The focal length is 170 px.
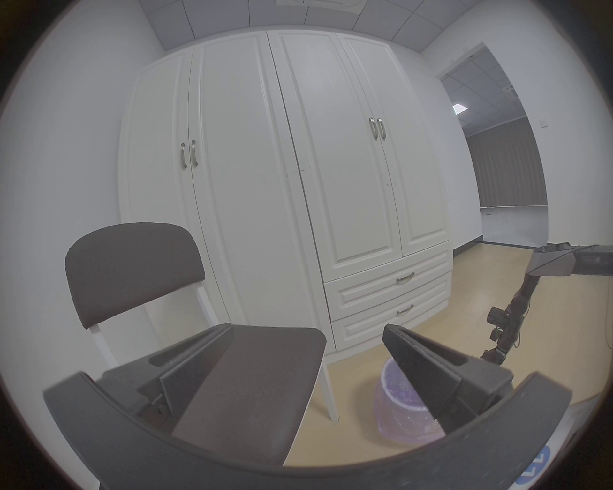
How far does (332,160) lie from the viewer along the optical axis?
0.60 meters

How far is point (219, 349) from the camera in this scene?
7.5 centimetres

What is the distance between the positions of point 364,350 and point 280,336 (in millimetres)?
608

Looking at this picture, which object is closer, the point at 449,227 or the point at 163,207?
the point at 163,207

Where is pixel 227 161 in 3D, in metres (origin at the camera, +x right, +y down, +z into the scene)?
(-0.291, -0.311, 0.533)

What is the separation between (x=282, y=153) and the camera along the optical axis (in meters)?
0.56

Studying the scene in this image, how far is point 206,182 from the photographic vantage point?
1.735ft

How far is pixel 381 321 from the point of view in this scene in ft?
2.39

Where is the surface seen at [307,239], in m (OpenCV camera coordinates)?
(0.003, -0.024, 0.618)

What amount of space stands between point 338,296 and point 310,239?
10.64 inches

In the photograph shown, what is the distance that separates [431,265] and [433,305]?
0.27m

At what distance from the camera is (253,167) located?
553 millimetres

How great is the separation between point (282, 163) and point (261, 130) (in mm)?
157

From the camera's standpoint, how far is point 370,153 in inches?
24.67

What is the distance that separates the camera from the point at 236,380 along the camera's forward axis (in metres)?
0.24

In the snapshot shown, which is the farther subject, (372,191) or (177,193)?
(372,191)

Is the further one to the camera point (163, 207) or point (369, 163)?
point (369, 163)

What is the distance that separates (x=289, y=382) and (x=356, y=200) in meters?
0.63

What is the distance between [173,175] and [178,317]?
1.889 ft

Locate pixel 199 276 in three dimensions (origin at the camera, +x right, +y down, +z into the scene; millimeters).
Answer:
(-334, 96, 458)

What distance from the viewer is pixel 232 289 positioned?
0.59 meters
